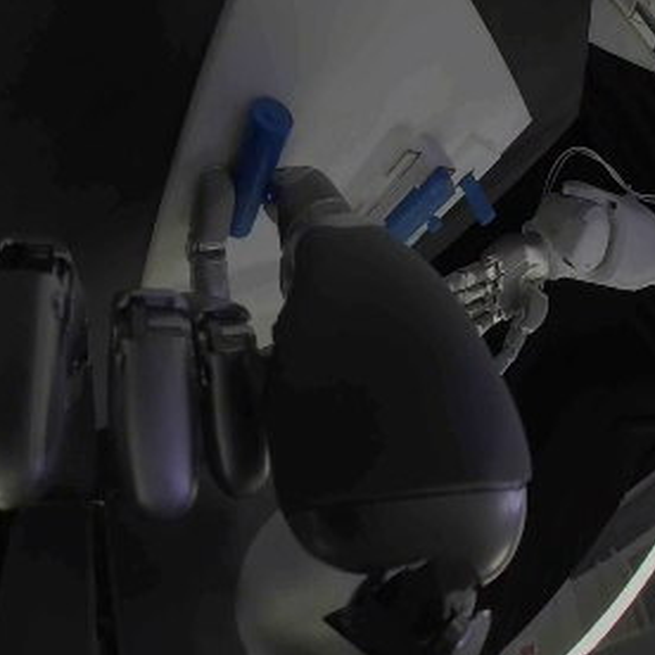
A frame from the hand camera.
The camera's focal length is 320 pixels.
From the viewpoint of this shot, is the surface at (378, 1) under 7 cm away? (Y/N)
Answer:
N
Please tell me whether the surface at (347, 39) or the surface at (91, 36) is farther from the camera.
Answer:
the surface at (347, 39)
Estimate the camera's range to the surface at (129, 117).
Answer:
8.0 cm
